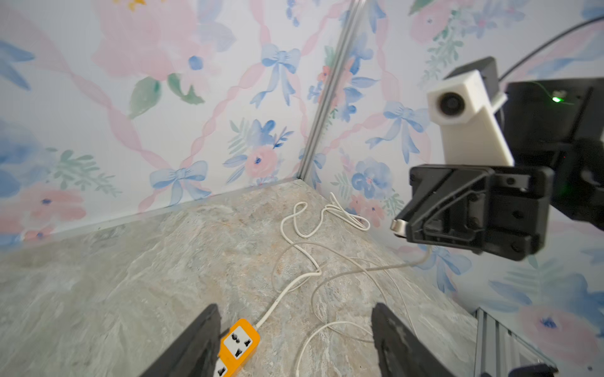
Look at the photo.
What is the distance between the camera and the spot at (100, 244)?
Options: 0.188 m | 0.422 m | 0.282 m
0.422 m

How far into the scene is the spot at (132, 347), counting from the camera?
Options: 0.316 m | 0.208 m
0.316 m

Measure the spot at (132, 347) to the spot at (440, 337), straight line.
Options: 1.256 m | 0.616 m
0.616 m

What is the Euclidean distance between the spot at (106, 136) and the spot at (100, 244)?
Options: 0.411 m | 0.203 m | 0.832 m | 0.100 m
0.203 m

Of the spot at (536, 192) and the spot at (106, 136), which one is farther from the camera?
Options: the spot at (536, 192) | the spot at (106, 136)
the spot at (106, 136)

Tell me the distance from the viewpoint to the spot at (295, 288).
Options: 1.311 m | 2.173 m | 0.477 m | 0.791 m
0.477 m

